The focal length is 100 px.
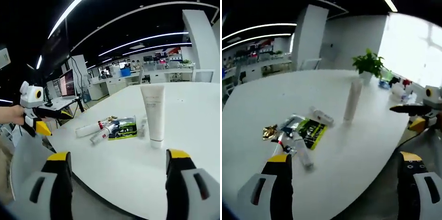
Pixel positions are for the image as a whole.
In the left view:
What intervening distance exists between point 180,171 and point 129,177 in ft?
0.630

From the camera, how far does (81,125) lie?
565 mm

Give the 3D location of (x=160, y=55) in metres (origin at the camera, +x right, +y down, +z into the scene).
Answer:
(2.477, -2.799, 3.811)

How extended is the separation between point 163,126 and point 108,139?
22.5cm

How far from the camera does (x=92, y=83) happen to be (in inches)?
153.67

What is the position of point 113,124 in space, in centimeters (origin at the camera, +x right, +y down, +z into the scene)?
(1.4, 6.5, 41.5)

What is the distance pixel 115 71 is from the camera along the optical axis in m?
3.023

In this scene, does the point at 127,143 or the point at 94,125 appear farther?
the point at 94,125

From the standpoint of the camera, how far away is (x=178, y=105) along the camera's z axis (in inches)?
16.98

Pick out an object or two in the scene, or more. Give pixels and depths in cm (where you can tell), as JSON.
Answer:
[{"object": "white table", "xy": [211, 137]}, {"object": "green-and-black sachet", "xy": [124, 129], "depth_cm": 39.9}]

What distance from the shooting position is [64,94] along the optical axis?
884 millimetres

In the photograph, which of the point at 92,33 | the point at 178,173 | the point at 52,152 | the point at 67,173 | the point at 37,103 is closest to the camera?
the point at 178,173

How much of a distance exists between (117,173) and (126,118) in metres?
0.294

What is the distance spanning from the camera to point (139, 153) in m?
0.258

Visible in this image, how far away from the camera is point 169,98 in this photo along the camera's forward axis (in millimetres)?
550

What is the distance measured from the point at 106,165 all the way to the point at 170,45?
6.522 metres

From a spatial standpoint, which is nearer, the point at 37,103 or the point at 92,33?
the point at 37,103

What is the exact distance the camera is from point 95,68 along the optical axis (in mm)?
5401
